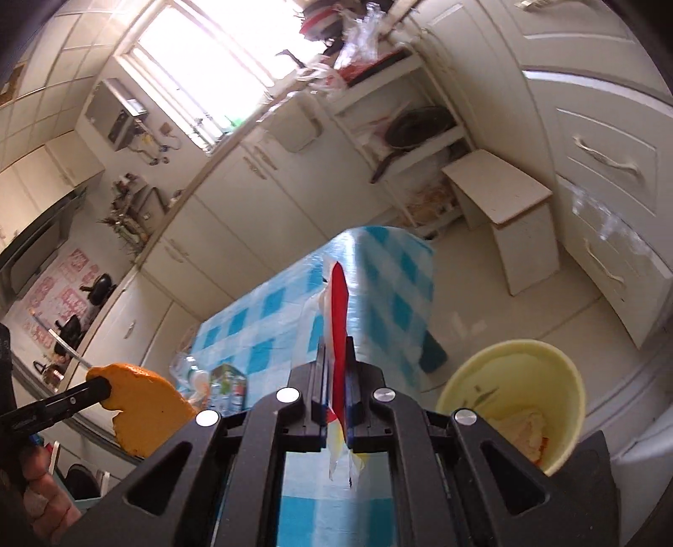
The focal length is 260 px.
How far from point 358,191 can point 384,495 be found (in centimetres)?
107.2

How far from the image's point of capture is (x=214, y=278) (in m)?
1.40

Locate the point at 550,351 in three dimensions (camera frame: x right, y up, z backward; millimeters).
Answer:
(282, -91, -246)

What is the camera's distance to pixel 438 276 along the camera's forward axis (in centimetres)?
80.7

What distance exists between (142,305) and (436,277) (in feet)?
5.26

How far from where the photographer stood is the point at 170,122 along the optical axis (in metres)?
1.22

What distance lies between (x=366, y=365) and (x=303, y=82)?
3.160ft

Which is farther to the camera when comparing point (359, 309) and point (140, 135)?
point (140, 135)

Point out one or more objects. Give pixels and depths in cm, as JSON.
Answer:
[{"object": "pale yellow round plastic bin", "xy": [517, 400], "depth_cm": 36.2}, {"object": "flat red-and-yellow plastic wrapper", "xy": [337, 320], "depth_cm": 9.8}]

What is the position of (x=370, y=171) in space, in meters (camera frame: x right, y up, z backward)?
(0.141, 0.461, -1.005)

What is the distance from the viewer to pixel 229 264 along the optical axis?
133.9 cm

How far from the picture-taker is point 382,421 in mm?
71

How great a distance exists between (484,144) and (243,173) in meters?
0.95

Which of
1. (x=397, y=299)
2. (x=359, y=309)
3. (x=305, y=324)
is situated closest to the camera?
(x=359, y=309)

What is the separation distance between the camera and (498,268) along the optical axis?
662 mm

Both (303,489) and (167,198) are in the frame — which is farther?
(167,198)

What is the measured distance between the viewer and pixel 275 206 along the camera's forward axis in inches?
44.13

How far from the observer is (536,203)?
0.40 m
